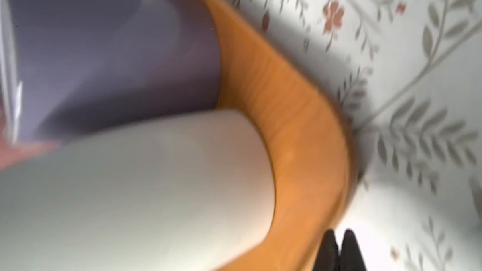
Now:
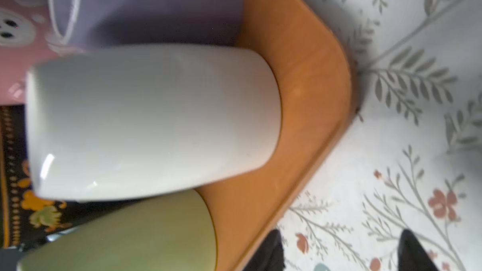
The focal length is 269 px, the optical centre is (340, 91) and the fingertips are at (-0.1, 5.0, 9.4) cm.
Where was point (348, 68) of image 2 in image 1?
[342, 129]
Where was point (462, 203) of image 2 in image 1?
out of view
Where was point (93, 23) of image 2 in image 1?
[43, 115]
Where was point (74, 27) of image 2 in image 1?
[19, 124]
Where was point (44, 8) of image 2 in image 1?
out of view
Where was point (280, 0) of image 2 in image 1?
[257, 55]
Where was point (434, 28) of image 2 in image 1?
[439, 74]
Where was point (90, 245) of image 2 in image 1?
out of view
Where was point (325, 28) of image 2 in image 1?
[309, 84]
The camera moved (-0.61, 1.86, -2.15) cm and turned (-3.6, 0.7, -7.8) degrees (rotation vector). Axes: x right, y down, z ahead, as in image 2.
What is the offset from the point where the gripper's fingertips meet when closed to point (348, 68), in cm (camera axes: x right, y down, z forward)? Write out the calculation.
In image 1: (342, 129)
Lens distortion: small, but non-square pixels can throw off triangulation
Depth: about 13.5 cm
Right of the camera = (x - centre x) * depth / focal length = (348 - 340) * 13.5 / 269 = 0.4 cm
Down from the camera = (y - centre y) * depth / focal length = (68 - 91) * 13.5 / 269 = -1.2 cm
From the fingertips = (right, down, depth) - fingertips = (0.4, -1.2, 13.5) - (-0.1, 5.0, 9.4) = (0.5, -6.2, 4.1) cm
Between the fingers? no
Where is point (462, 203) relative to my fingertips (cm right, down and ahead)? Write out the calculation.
In image 1: out of view, so can't triangulate
Depth: about 11.2 cm
Right of the camera: about 5.1 cm
Down from the camera: about 4.4 cm
From the fingertips = (right, down, depth) - fingertips = (5.1, 4.4, 11.2) - (-0.1, 5.0, 9.4) = (5.2, -0.6, 1.8) cm
Between the fingers? no
